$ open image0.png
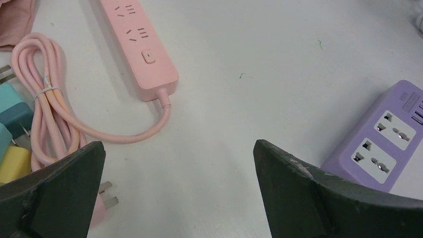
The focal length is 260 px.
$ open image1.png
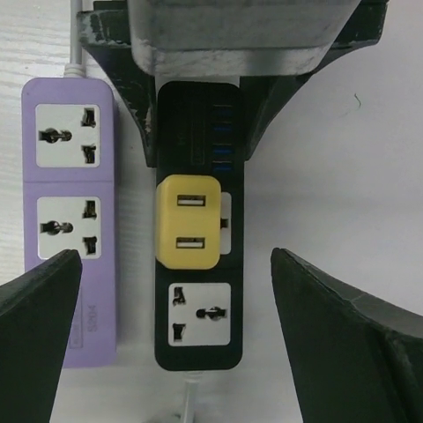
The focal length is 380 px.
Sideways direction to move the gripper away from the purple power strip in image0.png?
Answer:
Left
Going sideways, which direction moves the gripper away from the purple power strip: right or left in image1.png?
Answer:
Right
